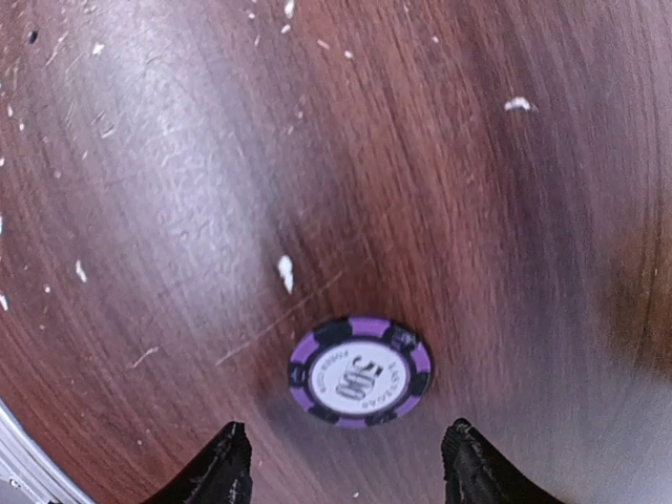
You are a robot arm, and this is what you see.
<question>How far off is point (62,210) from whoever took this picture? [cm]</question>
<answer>8.0</answer>
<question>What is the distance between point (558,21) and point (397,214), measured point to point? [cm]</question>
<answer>6.4</answer>
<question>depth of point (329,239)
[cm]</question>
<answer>8.3</answer>
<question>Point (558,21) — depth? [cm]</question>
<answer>6.2</answer>
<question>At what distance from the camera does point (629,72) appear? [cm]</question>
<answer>6.5</answer>
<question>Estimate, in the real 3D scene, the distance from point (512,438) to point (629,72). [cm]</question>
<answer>12.6</answer>
